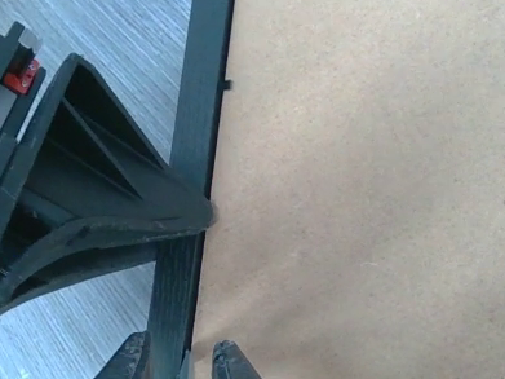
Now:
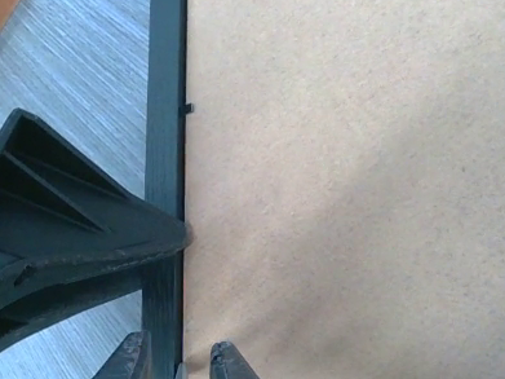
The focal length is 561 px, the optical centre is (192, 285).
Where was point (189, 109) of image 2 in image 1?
[228, 86]
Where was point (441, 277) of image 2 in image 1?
[494, 286]
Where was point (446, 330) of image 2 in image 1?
[494, 337]
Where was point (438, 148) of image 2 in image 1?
[502, 162]
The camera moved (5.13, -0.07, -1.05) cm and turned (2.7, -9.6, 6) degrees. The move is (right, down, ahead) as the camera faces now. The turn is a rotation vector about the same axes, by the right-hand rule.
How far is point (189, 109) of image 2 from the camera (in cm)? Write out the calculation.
In image 1: (228, 86)
Lens distortion: small
With the camera's turn undone = (228, 86) rotated by (-2.7, 9.6, -6) degrees = (303, 104)
Shift in x = 303 - 189 = 114 px
Pixels from centre = 303 - 192 = 111 px
Depth = (focal length × move right - pixels from centre × move ahead) / shift = (561 × 5.13 - 111 × (-1.05)) / 114 = (2877.93 - (-116.55)) / 114 = 2994.48 / 114 = 26.3 cm
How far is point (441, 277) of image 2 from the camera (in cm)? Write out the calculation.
In image 1: (494, 286)
Lens distortion: small
With the camera's turn undone = (494, 286) rotated by (-2.7, 9.6, -6) degrees = (628, 274)
Shift in x = 628 - 441 = 187 px
Pixels from centre = 628 - 192 = 436 px
Depth = (focal length × move right - pixels from centre × move ahead) / shift = (561 × 5.13 - 436 × (-1.05)) / 187 = (2877.93 - (-457.8)) / 187 = 3335.73 / 187 = 17.8 cm
